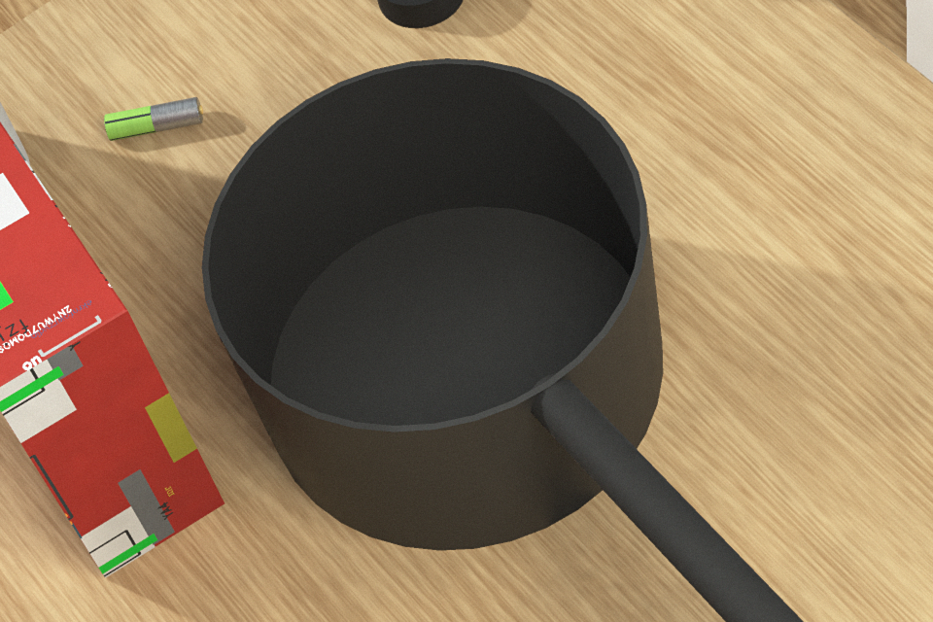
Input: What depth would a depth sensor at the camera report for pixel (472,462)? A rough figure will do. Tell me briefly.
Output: It's 1.03 metres away.
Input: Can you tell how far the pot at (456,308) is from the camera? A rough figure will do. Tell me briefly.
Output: Estimated at 1.17 metres.
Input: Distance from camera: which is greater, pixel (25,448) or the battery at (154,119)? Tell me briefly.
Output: Looks like the battery at (154,119).
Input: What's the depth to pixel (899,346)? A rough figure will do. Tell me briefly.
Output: Its depth is about 1.12 metres.
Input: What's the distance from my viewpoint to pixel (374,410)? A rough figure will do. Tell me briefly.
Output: Close to 1.14 metres.
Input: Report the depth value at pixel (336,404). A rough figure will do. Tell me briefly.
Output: I'd estimate 1.15 metres.
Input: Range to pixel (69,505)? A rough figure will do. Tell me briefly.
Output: Its depth is about 1.06 metres.
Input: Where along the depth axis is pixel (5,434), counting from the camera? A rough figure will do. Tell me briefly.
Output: Roughly 1.17 metres.
